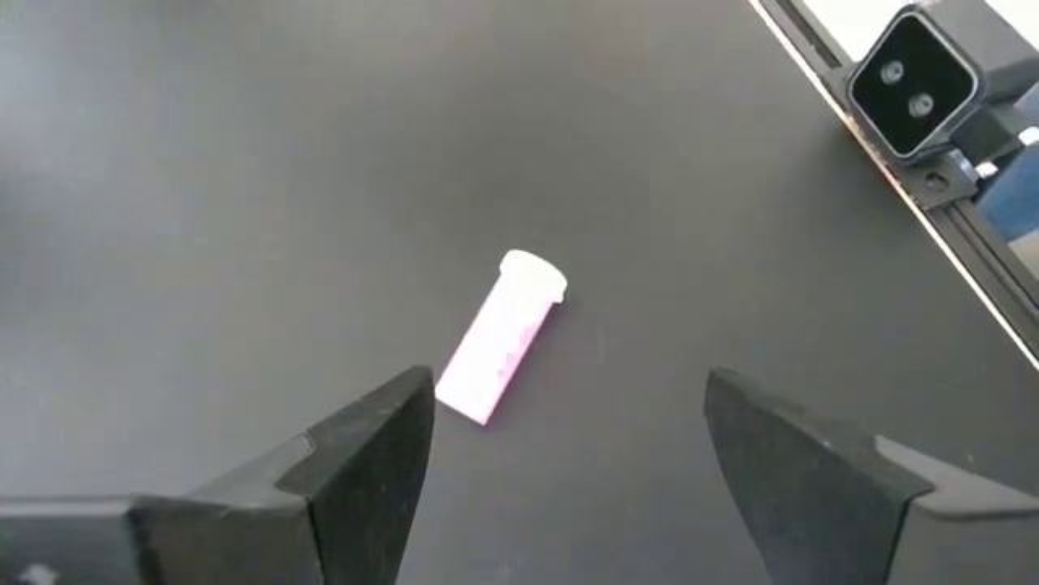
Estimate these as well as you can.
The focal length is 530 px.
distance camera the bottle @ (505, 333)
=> That's 19.3 cm.
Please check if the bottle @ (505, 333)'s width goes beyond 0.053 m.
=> no
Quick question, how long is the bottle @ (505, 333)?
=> Probably 6.4 cm.
